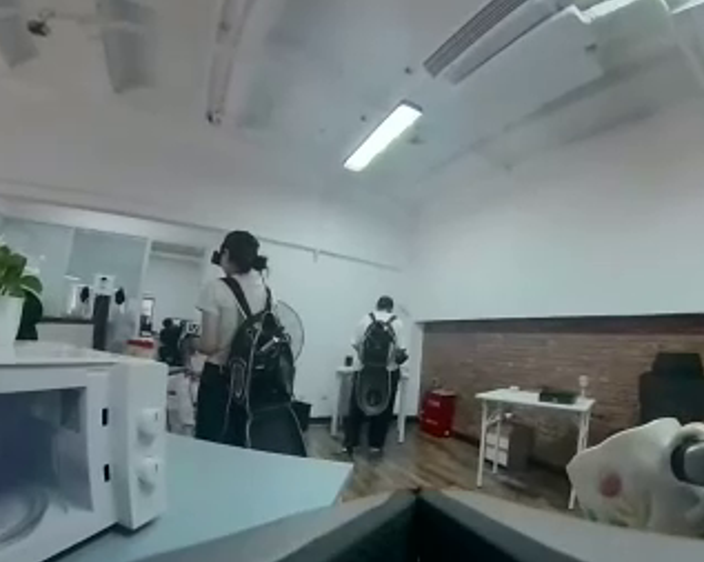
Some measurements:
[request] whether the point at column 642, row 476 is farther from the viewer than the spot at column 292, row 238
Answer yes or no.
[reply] No
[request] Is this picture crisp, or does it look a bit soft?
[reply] A bit soft and blurry.
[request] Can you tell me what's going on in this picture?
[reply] Two people wearing backpack-like gear stand with their backs to the camera in a white-walled room with desks and a brick-patterned lower wall, while a white microwave sits on a light blue surface in the foreground.
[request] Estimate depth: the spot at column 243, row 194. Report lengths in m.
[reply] About 3.93 metres
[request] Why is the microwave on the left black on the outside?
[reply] It isn't black; its outside is white.
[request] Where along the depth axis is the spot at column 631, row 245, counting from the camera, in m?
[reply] About 2.07 metres
